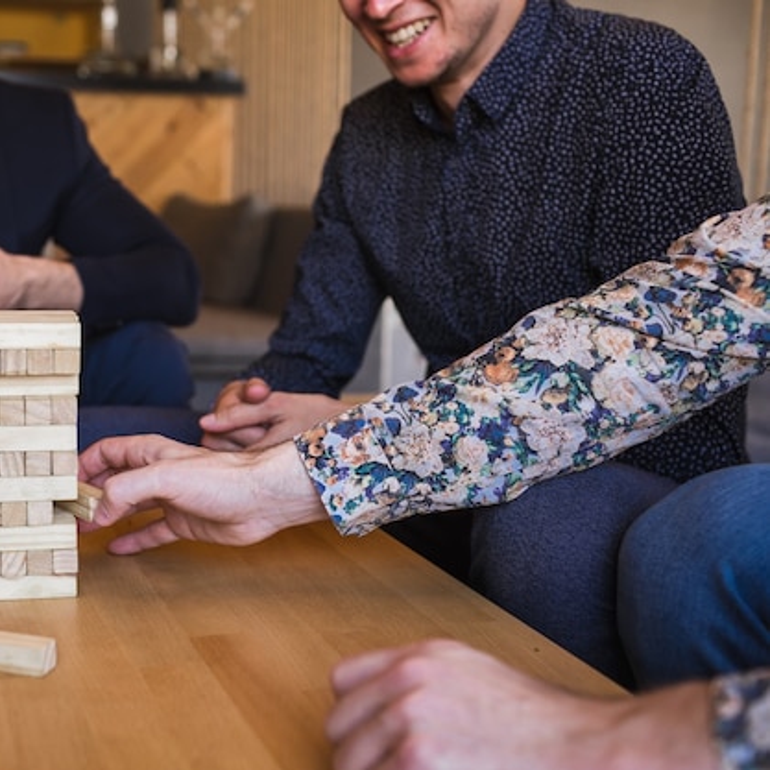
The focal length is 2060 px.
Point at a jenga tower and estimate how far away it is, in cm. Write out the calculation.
Location: (23, 451)
Opposite edges: (23, 595), (26, 311)
Span in the image = sqrt((26 - 23)^2 + (595 - 311)^2) = 284 px
Actual span ≈ 18.9 cm
Distance from the camera = focal length * actual span / span in the image = 2060 * 18.9 / 284 = 137.1 cm
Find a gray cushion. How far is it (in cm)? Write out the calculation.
Location: (222, 242)
Opposite edges: (187, 196), (250, 296)
Span in the image = sqrt((250 - 187)^2 + (296 - 196)^2) = 118 px
Actual span ≈ 19.4 cm
Distance from the camera = focal length * actual span / span in the image = 2060 * 19.4 / 118 = 338.7 cm
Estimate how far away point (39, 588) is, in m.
1.382
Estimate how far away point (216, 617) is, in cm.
135.0
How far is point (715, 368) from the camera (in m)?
1.368
